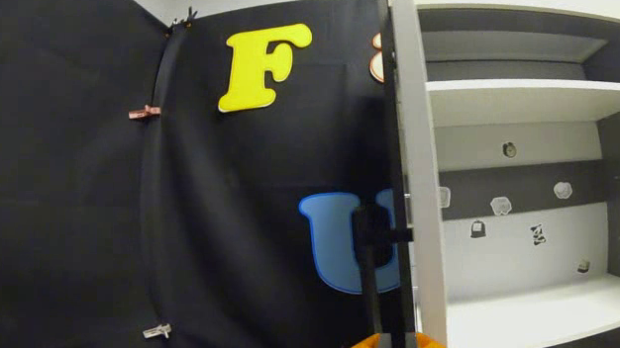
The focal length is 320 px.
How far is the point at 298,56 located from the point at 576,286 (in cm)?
104.0

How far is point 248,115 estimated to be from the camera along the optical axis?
895 mm

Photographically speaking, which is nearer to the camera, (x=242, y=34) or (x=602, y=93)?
(x=602, y=93)

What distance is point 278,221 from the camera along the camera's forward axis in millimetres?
845

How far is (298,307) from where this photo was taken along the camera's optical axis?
81.2 centimetres

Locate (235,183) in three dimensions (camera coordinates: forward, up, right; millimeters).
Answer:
(875, -28, -212)

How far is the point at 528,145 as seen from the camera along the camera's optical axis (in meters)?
0.611

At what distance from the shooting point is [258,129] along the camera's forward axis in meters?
0.885

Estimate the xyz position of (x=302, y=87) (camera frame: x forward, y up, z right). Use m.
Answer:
(0.879, 0.279, -0.030)

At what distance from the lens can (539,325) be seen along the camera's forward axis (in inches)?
15.19

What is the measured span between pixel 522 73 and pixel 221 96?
83.3 cm

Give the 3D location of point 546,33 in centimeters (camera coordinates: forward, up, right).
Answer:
(43.6, 33.3, 43.6)

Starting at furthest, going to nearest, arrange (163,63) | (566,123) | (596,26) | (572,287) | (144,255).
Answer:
(163,63) > (144,255) > (566,123) > (572,287) > (596,26)

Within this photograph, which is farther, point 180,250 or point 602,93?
point 180,250

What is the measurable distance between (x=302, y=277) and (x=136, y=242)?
48.9 centimetres

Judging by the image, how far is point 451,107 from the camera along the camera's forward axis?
504 mm

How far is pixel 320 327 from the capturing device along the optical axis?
79.7cm

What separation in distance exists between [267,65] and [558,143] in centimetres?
83.9

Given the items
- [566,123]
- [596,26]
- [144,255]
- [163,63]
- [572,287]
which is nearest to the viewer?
[596,26]

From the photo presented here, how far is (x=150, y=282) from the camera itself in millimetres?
789

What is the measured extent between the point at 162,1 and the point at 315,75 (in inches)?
35.55

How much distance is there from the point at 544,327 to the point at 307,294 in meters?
0.601
